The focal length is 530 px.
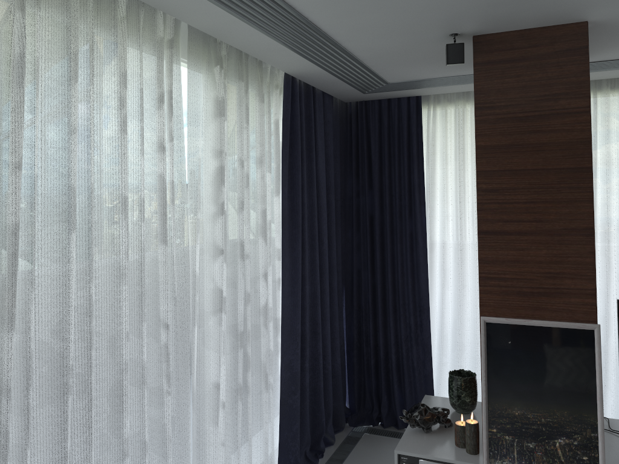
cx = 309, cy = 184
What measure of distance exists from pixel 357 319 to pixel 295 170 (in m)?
1.51

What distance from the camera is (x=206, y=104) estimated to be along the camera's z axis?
8.54 ft

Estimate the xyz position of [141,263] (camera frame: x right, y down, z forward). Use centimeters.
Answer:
(-66, 31, 210)

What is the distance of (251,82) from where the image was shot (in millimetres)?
3008

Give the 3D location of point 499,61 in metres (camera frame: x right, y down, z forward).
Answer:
(0.90, -0.58, 2.53)

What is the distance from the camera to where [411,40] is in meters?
2.65

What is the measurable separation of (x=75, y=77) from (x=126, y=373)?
1.07m

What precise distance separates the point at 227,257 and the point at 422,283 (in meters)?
1.85

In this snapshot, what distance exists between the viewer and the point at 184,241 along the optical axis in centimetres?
237

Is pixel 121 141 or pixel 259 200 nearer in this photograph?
pixel 121 141

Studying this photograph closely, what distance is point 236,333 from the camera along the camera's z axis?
2.73m

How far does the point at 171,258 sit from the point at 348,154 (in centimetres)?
228

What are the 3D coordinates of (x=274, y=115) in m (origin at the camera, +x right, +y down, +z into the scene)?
(-0.21, -0.41, 3.22)

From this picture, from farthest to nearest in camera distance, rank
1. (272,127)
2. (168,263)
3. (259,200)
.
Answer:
1. (272,127)
2. (259,200)
3. (168,263)

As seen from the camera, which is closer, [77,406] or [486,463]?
[77,406]

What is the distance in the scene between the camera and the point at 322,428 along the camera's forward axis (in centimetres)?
368

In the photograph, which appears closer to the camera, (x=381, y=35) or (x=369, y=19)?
(x=369, y=19)

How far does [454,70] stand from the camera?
329 cm

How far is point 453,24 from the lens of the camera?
241 centimetres

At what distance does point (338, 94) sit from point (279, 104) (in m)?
0.80

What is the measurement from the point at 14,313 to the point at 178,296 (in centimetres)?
87

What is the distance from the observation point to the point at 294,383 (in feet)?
10.9

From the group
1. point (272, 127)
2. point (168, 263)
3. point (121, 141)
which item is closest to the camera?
point (121, 141)
